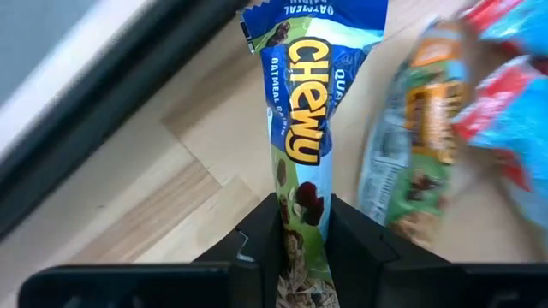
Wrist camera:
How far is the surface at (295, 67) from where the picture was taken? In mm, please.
74 mm or so.
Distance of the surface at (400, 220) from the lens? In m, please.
The surface at (400, 220) sits about 0.118 m away.
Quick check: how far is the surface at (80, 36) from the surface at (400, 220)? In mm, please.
approx 161 mm
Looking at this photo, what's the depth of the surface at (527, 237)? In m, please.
0.142 m, roughly.
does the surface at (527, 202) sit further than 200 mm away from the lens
No.
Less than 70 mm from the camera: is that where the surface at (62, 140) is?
No.
